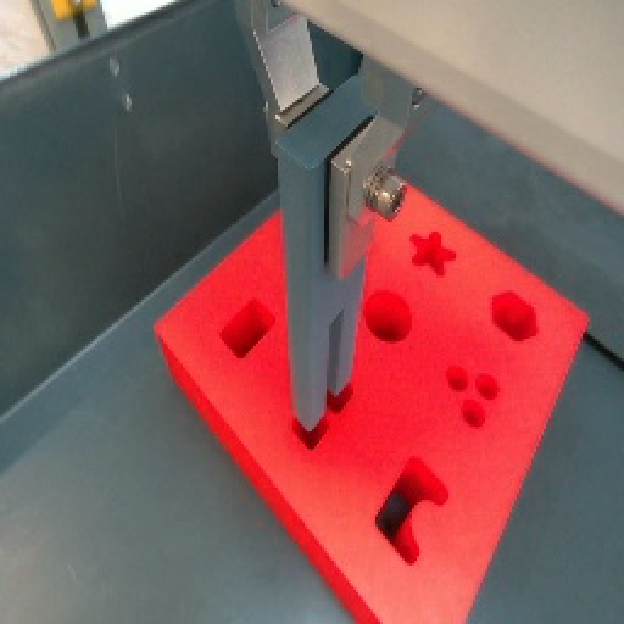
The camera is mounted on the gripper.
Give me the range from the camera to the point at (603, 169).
0.063 m

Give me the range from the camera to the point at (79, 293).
0.296 m

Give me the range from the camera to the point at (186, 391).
0.287 m

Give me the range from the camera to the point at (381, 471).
0.225 m

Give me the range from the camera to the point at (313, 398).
0.198 m

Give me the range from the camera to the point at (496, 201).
0.364 m

